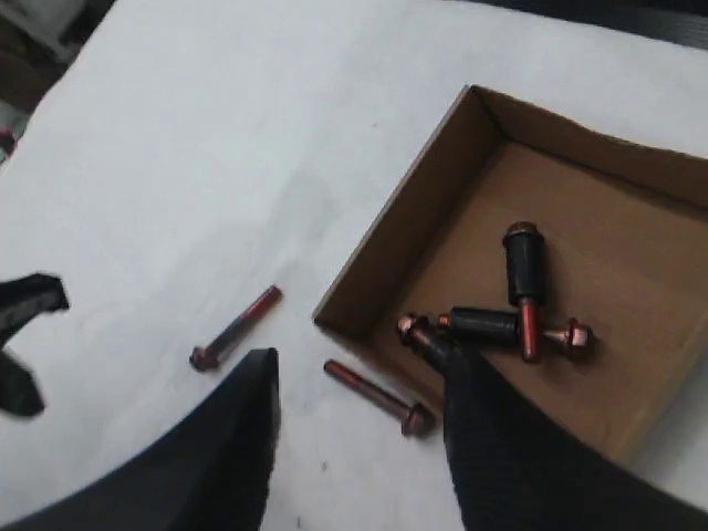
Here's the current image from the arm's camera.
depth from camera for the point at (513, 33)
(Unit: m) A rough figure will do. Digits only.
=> 0.33
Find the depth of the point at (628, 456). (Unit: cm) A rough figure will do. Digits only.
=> 21
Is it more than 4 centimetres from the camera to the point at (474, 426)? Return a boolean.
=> True
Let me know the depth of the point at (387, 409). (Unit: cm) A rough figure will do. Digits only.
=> 29
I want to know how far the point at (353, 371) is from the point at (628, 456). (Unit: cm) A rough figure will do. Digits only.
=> 14
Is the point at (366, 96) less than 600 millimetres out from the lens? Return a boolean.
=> True
